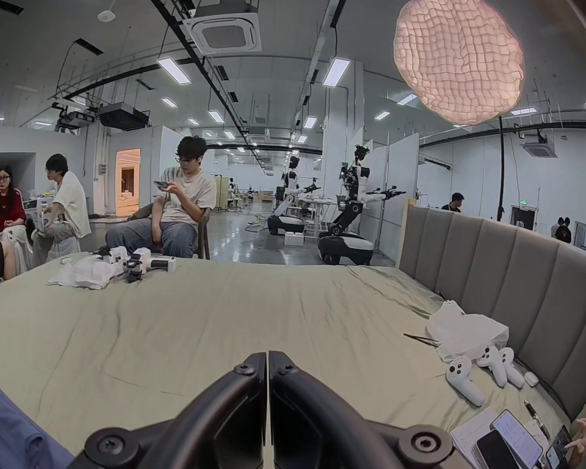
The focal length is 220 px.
**Question:** Depth estimate for the spot at pixel (296, 80), please. Report lengths in feet. Round it. Number only.
**Answer:** 19

**Question:** Depth to the spot at pixel (296, 225), please. Report lengths in feet. Round it. Number only.
**Answer:** 13

**Question:** I'm trying to tell which is farther from the camera, the spot at pixel (145, 273) or the spot at pixel (334, 248).
**Answer:** spot at pixel (334, 248)

**Question:** Along the viewing direction, how far away is the spot at pixel (413, 165) (feet)? Round it. Number only.
**Answer:** 8

**Question:** the camera and the spot at pixel (348, 320) less than 1 foot apart? (Y/N)
**Answer:** N

**Question:** is the camera less than 2 feet away from the spot at pixel (318, 375)
(Y/N)
**Answer:** Y

**Question:** Now find how far the spot at pixel (348, 320) is from the spot at pixel (334, 248). Report lengths in feet. Round it. Number only.
**Answer:** 7

